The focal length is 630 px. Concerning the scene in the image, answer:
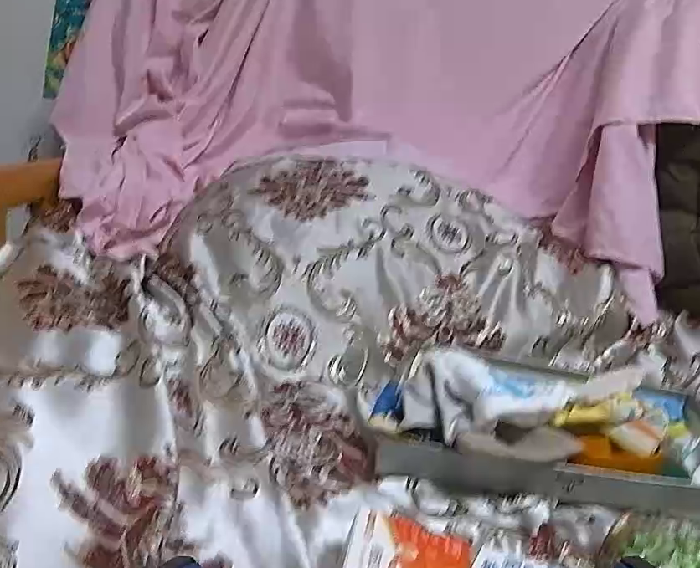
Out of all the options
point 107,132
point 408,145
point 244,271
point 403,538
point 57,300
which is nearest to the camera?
point 403,538

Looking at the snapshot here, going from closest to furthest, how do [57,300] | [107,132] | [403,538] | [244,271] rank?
1. [403,538]
2. [57,300]
3. [244,271]
4. [107,132]

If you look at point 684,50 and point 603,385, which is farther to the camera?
point 684,50

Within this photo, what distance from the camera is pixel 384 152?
97.0 centimetres

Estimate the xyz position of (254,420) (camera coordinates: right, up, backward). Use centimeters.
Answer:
(-7.8, -10.8, -49.6)

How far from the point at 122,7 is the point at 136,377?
95.9 cm

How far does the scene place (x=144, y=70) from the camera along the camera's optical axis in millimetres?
1136

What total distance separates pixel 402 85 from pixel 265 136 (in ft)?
0.887

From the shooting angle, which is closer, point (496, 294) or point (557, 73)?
point (496, 294)

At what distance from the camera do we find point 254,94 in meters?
1.156

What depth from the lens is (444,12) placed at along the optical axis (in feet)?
3.783

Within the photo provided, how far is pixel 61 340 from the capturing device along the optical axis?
0.454m

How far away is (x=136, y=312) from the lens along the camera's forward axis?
49.5 cm

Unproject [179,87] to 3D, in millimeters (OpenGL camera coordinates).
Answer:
(-324, 384, -1130)

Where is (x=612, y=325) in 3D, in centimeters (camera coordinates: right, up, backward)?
(36.8, -5.0, -83.0)

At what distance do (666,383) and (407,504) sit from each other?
516mm

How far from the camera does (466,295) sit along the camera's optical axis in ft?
2.546

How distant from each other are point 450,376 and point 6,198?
0.601 metres

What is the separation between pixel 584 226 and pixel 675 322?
22.6cm

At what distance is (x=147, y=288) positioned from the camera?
0.701 metres

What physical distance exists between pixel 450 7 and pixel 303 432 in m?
0.956

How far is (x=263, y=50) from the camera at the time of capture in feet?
3.769

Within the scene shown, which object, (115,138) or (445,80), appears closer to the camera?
(115,138)
